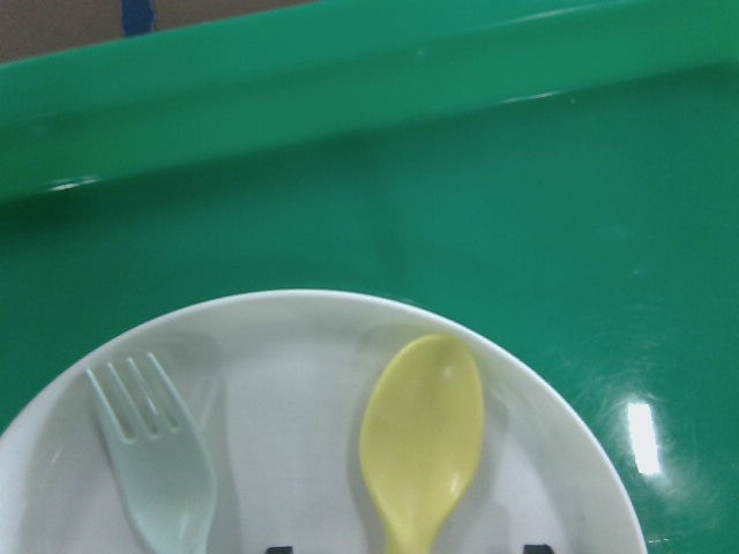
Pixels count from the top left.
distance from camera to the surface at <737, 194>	162 mm
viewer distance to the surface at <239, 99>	134 mm
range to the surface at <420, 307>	159 mm
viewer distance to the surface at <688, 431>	162 mm
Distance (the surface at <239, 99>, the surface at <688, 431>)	161 mm
